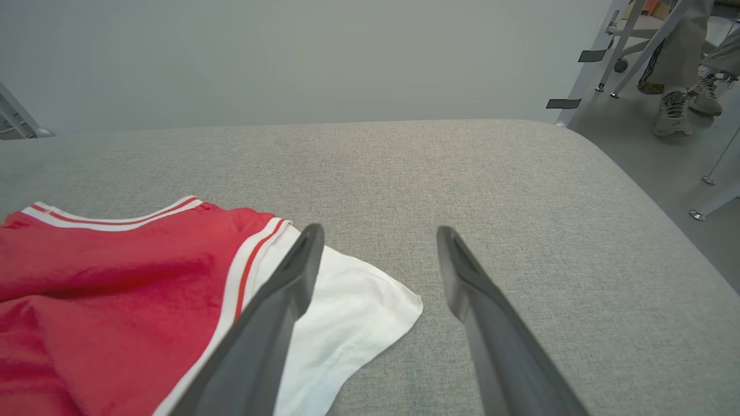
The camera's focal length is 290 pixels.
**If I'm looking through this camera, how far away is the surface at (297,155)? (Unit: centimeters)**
31.4 centimeters

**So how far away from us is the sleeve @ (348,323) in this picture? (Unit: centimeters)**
17.6 centimeters

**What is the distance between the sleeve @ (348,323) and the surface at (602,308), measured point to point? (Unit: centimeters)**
17.5 centimeters

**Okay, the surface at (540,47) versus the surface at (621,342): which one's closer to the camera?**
the surface at (621,342)

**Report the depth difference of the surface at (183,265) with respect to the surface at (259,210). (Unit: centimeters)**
-6.2 centimeters

